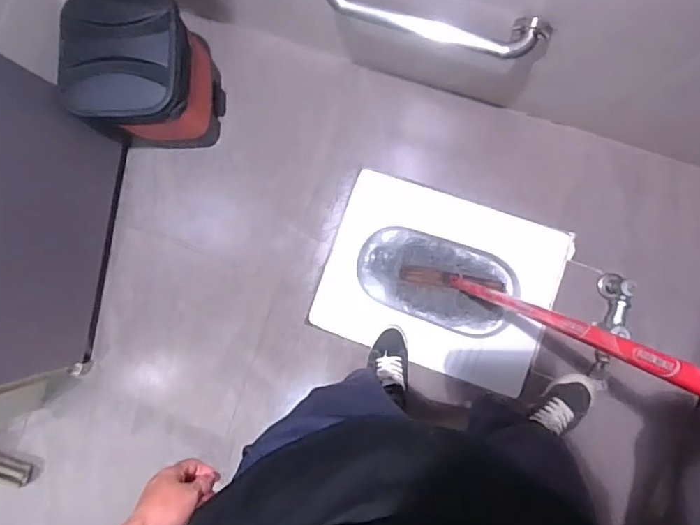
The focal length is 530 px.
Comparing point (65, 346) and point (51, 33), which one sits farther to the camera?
point (65, 346)

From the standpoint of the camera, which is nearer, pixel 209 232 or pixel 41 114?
pixel 41 114

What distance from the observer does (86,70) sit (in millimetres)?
1022

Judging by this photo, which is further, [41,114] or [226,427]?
[226,427]

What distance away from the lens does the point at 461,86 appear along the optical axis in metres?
1.265

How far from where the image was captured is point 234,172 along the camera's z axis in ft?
4.471

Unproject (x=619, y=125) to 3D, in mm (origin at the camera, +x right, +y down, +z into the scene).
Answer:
(640, -327, 1254)

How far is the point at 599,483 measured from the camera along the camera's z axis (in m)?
1.273

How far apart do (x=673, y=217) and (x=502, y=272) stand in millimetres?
415

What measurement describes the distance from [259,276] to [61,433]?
748mm

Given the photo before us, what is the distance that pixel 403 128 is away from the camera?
131.2 cm

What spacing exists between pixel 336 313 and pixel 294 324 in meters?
0.108

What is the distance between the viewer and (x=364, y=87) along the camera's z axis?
130.0cm

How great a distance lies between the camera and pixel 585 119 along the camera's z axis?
127.2cm

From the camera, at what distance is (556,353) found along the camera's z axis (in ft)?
4.156

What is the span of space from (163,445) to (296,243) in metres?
0.709

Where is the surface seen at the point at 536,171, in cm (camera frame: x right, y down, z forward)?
(45.0, -22.1, 127.6)

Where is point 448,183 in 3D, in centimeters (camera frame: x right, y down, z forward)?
(24.7, -20.1, 132.7)

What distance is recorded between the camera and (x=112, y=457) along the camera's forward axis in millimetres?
1443

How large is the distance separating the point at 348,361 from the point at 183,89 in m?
0.726

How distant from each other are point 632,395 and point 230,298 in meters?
0.973
